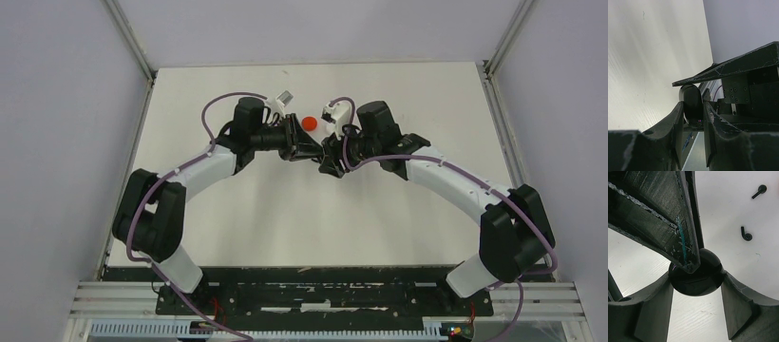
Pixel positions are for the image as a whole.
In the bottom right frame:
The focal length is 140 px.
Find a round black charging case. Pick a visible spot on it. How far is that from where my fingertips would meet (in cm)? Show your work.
Where the fingertips would meet: at (697, 272), depth: about 14.9 cm
Round black charging case: at (697, 286), depth: about 11.9 cm
Ahead = object depth - fingertip depth = 11.9 - 14.9 = -3.0 cm
Right of the fingertips: about 0.0 cm
Down from the fingertips: about 0.8 cm
Distance = sqrt(ahead^2 + right^2 + down^2) = sqrt((-3.0)^2 + 0.0^2 + 0.8^2) = 3.1 cm
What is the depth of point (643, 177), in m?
0.079
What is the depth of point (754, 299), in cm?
7.3
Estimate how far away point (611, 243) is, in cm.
34.5
